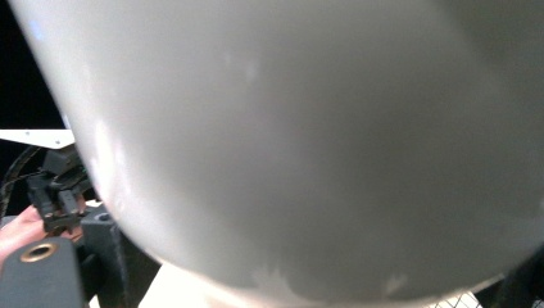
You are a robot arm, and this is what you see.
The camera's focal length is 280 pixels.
Pixel x=86, y=190 from pixel x=18, y=167, distance?
(A) 1.0 inches
(B) 2.9 inches
(C) 1.7 inches
(D) 5.1 inches

B

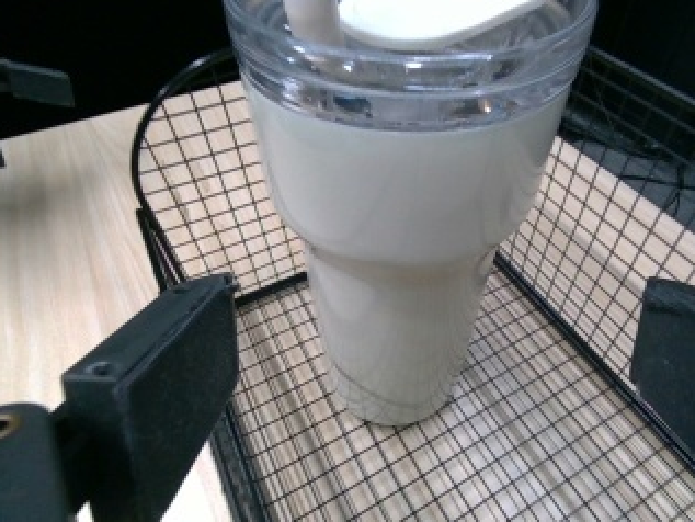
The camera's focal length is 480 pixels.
Pixel x=38, y=312 from pixel x=415, y=406, distance?
(A) 10.2 inches
(B) 22.0 inches

A

